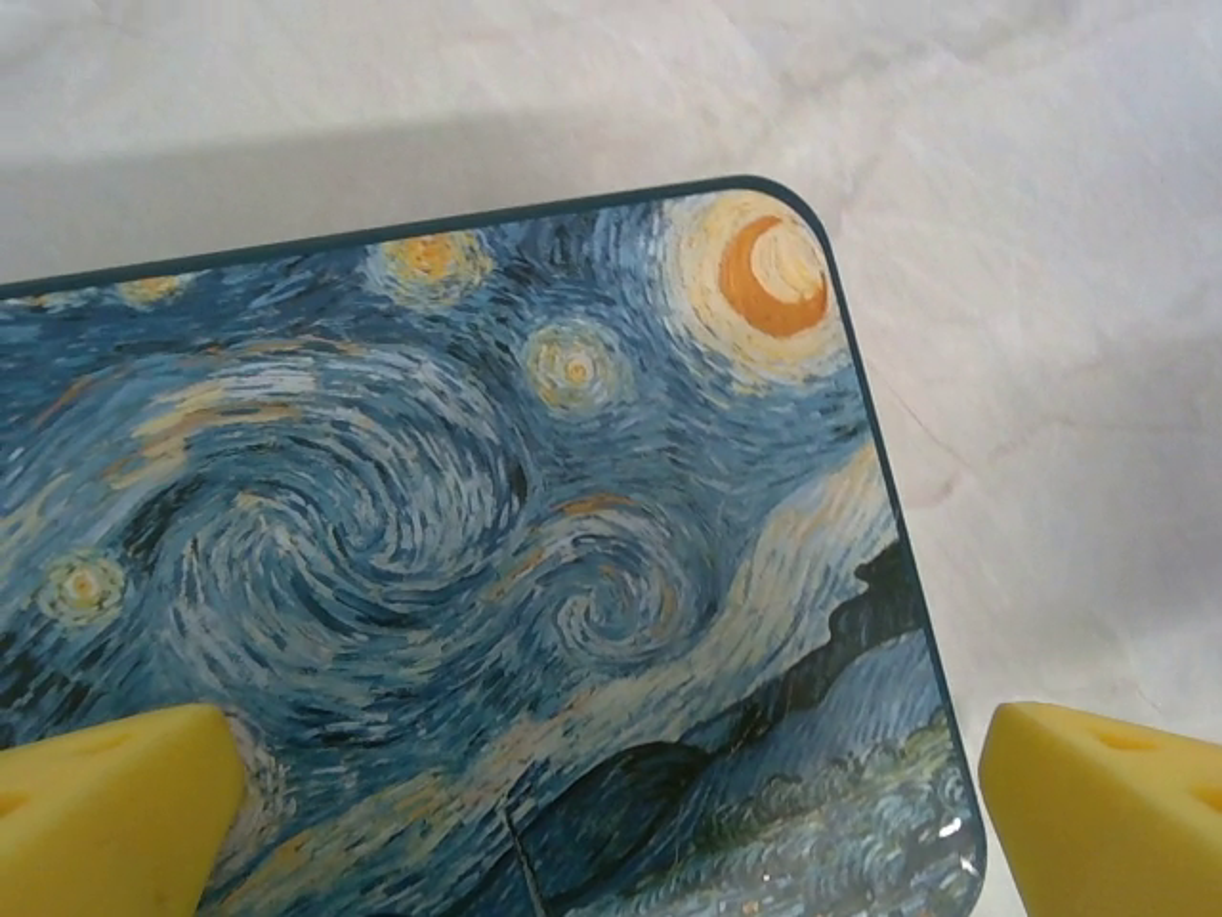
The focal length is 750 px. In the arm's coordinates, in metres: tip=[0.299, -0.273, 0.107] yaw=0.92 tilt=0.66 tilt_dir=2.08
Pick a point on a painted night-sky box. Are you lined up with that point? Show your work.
Painted night-sky box: pixel (503, 514)
Going straight down, the gripper lands at: (576, 723)
Offset right in the image: about -0.011 m
Offset up in the image: about 0.029 m
Image right, in the arm's axes = (cos(yaw), sin(yaw)) = (cos(0.92), sin(0.92)) = (0.606, 0.796)
Image up, in the arm's axes = (-sin(yaw), cos(yaw)) = (-0.796, 0.606)
Move = offset right * image right + offset up * image up = -0.011 * (0.606, 0.796) + 0.029 * (-0.796, 0.606) = (-0.030, 0.009) m
Target = tip + move = (0.299, -0.273) + (-0.030, 0.009) = (0.269, -0.264) m
Length of the move = sqrt((-0.030)^2 + 0.009^2) = 0.031 m
Lined up (within 0.02 m)? 0.031 >= 0.02, so no
